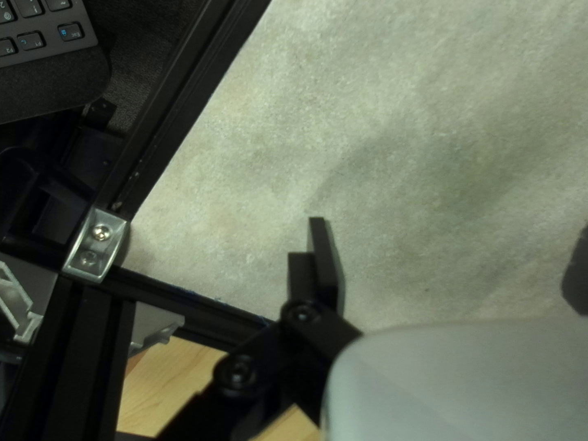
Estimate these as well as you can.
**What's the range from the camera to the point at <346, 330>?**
10.2 centimeters

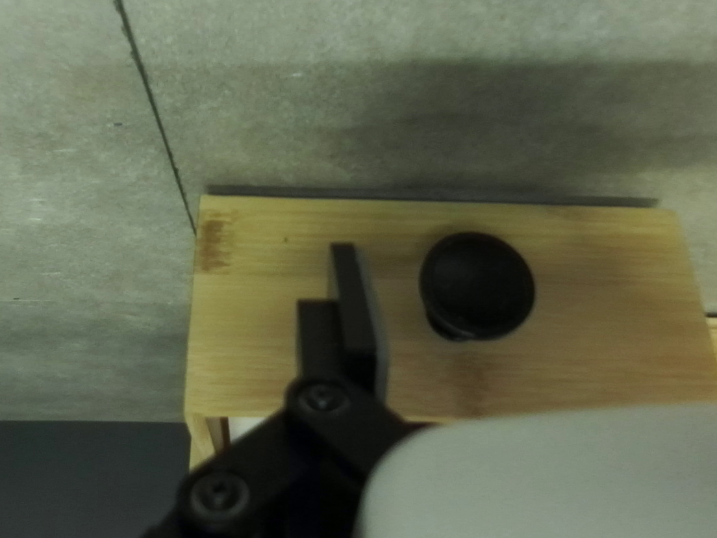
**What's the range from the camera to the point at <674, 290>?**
22.4 centimeters

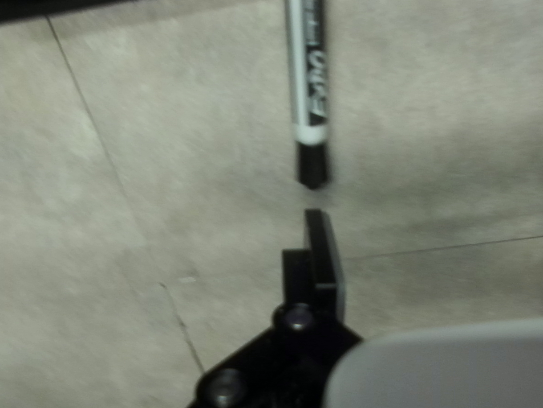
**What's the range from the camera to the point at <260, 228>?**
30.2 centimeters

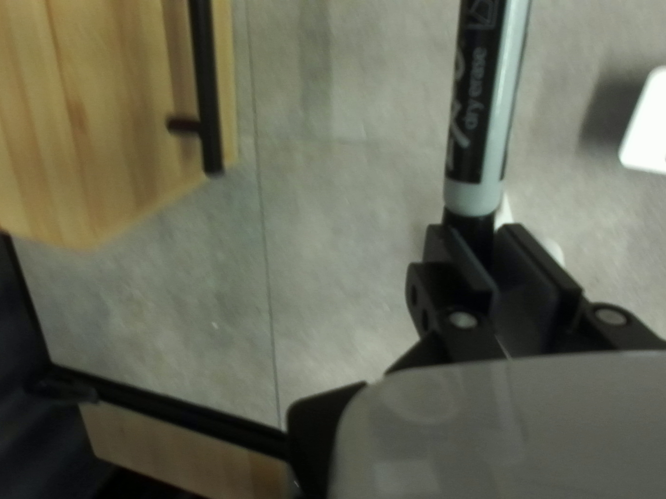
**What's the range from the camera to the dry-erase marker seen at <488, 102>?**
13.5 centimeters

